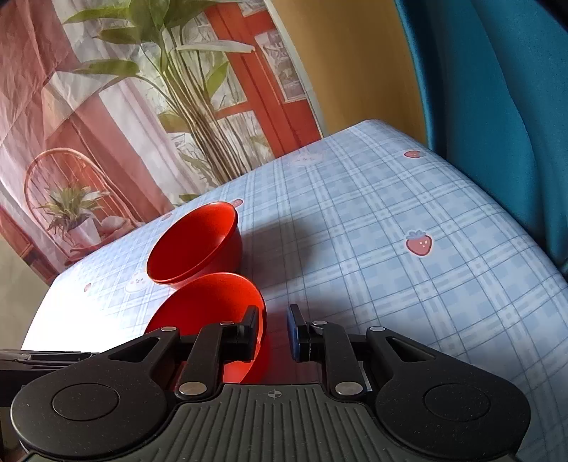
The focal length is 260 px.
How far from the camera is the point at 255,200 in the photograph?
381 millimetres

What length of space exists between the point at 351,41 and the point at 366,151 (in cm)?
24.0

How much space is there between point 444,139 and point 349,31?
0.955ft

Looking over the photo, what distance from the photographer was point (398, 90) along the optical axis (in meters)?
0.43

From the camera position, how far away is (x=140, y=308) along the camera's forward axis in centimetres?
31.6

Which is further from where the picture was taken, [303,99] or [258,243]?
[303,99]

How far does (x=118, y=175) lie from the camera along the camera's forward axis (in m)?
0.56

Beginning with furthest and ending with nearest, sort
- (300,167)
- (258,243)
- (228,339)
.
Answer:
(300,167)
(258,243)
(228,339)

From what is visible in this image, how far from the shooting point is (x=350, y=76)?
16.24 inches

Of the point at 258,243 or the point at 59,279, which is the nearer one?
the point at 258,243

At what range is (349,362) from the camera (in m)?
0.07

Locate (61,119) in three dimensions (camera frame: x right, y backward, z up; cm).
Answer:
(-50.4, -42.8, 30.6)

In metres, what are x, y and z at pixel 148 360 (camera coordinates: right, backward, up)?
(-0.036, -0.066, -0.032)

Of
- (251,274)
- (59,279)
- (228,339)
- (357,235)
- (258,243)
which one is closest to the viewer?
(228,339)

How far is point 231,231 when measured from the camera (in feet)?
0.82

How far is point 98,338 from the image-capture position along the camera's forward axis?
30.7 cm

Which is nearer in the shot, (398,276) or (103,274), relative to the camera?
(398,276)

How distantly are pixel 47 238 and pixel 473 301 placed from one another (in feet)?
3.57

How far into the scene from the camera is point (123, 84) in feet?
1.33

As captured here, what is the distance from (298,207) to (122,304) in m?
0.28

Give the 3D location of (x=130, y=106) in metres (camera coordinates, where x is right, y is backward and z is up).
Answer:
(-0.300, -0.442, 0.297)

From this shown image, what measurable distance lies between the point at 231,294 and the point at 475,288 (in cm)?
18.9

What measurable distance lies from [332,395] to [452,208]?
243 mm
